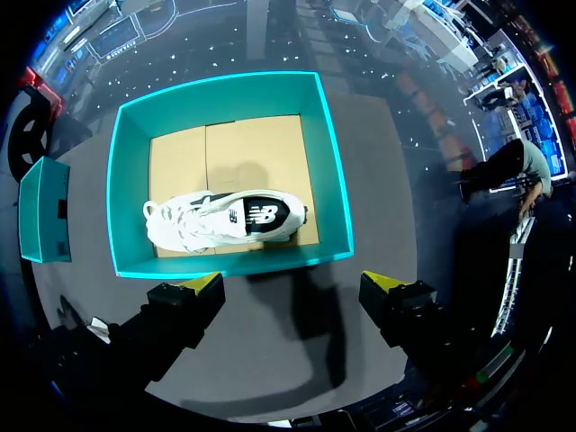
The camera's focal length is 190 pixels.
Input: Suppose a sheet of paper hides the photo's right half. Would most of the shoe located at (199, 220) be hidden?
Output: no
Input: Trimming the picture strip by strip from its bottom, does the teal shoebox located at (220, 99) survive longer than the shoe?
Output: yes
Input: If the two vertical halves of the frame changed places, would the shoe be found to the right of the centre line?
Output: yes
